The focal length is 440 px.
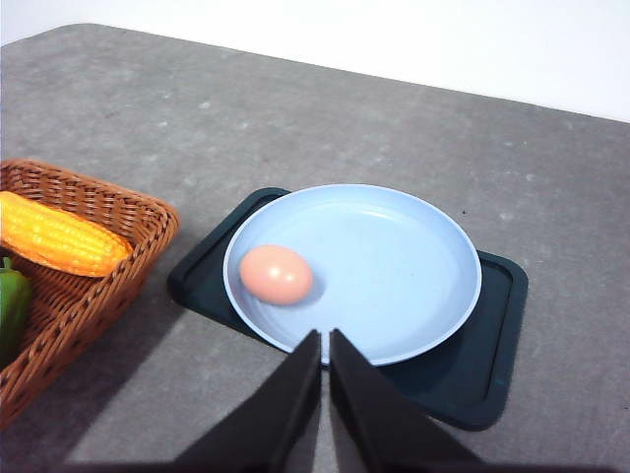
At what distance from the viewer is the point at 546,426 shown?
288 mm

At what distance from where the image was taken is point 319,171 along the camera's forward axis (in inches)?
19.68

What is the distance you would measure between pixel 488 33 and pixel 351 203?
373mm

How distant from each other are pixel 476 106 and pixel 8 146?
0.601 m

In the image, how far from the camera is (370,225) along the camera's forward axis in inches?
16.05

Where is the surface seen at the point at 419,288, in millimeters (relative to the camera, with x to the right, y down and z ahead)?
(77, 42, 356)

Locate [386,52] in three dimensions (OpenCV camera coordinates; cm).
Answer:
(9.6, -28.0, 68.4)

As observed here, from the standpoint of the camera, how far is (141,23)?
82.8 cm

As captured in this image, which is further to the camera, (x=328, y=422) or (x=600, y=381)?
(x=600, y=381)

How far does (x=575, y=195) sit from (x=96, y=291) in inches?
18.21

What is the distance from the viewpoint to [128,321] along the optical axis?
33.9cm

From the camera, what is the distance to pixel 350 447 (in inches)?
3.24

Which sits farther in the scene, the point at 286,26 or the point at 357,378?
the point at 286,26

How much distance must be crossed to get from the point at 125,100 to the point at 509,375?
1.905 feet

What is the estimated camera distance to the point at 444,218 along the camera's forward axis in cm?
38.4

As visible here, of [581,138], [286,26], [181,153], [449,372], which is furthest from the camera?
[286,26]

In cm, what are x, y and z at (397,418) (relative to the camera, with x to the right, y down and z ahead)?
(1.3, 3.2, 7.7)

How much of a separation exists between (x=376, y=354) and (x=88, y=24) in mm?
882

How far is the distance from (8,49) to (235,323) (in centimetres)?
73.4

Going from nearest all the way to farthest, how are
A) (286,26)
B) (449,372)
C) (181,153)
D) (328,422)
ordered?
(328,422)
(449,372)
(181,153)
(286,26)

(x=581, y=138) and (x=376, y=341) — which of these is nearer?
(x=376, y=341)

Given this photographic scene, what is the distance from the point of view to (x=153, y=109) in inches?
23.58

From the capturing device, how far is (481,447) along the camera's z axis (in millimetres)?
276
